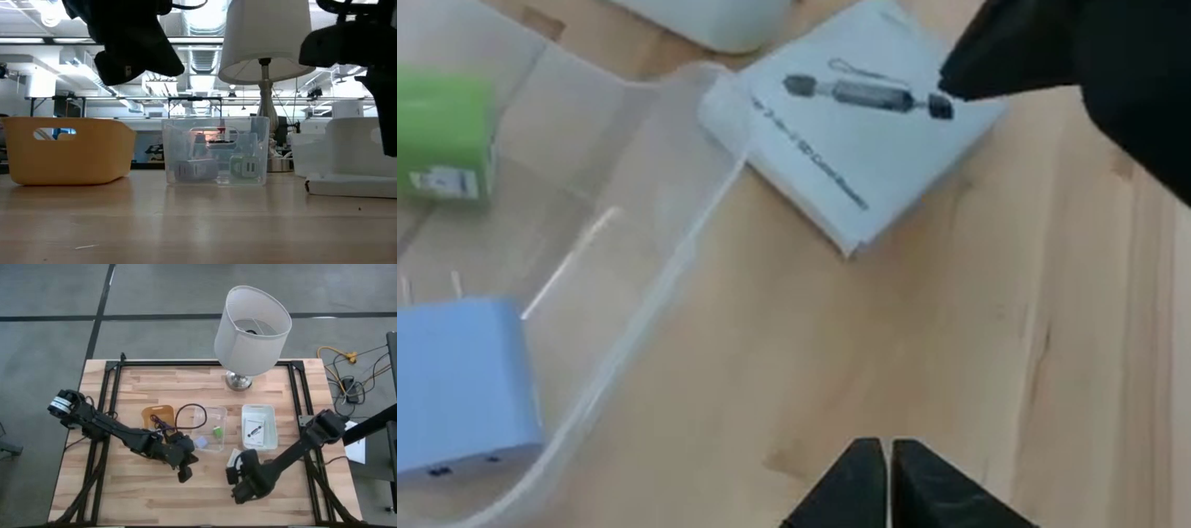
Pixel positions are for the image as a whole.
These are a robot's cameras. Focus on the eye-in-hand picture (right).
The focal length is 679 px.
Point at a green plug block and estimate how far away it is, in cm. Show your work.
Position in the image: (412, 128)
Edges: (405, 197), (422, 69)
Span in pixels = √((422 - 405)² + (197 - 69)²) = 129 px
True span ≈ 3.8 cm
Depth = focal length · true span / span in pixels = 679 · 3.8 / 129 = 20.0 cm
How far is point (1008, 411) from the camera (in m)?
0.262
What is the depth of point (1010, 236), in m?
0.299
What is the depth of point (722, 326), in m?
0.238
